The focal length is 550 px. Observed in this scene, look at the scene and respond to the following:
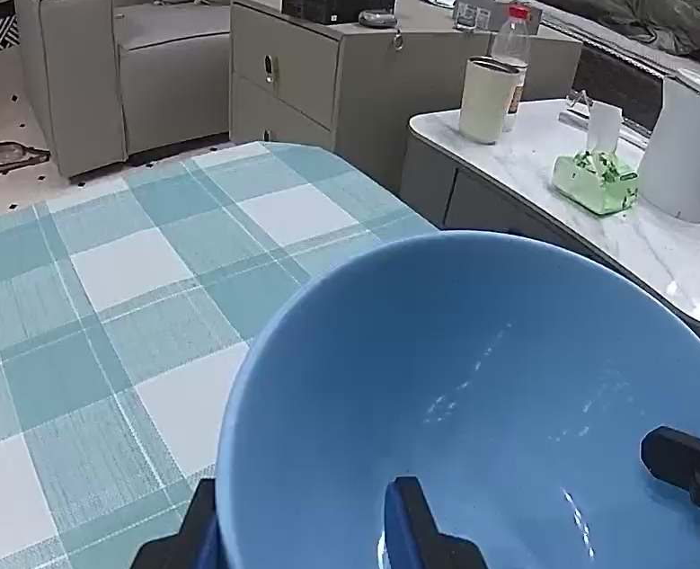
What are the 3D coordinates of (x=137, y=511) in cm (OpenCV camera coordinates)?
(-10.6, 11.2, 24.4)

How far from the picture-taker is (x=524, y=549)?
167mm

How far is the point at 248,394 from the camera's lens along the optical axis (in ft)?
0.412

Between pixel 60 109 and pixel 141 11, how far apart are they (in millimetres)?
524

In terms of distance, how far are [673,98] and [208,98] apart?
3.648 feet

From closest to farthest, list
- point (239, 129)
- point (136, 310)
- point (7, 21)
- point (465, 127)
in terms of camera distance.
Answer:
point (136, 310) → point (465, 127) → point (239, 129) → point (7, 21)

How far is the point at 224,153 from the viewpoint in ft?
1.776

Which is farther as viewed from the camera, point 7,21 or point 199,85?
point 7,21

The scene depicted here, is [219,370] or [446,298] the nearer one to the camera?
[446,298]

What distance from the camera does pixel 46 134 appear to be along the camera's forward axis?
1.295m

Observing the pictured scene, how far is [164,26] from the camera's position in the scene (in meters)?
1.327

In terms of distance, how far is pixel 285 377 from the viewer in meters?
0.141

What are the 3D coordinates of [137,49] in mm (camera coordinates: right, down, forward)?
(-501, -588, 1193)

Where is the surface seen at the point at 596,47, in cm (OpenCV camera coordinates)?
(77.0, -75.6, 149.1)

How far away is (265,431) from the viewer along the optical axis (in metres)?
0.131

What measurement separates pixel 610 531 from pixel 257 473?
0.124 meters

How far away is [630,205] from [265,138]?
72.3cm

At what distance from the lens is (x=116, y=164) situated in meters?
1.380

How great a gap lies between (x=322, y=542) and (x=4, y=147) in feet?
5.822

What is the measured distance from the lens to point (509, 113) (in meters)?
0.898

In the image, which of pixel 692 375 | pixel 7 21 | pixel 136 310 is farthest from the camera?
pixel 7 21

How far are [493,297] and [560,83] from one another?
4.028ft

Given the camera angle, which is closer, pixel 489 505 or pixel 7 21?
pixel 489 505
